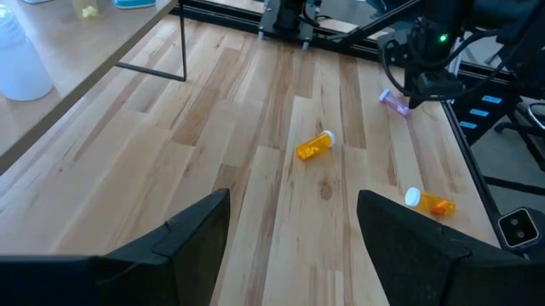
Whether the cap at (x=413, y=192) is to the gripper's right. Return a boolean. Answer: True
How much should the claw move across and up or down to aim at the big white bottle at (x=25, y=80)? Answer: Left: 7.8 inches; up: 1.5 inches
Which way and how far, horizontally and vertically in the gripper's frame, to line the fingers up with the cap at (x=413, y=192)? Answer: Right: 7.4 inches; down: 5.0 inches
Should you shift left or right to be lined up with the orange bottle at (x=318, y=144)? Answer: Right
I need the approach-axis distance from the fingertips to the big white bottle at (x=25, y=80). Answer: 4.6 inches
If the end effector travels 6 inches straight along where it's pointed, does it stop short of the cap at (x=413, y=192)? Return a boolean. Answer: True
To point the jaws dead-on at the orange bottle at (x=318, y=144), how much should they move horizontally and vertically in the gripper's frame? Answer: Right: 2.3 inches; down: 3.0 inches
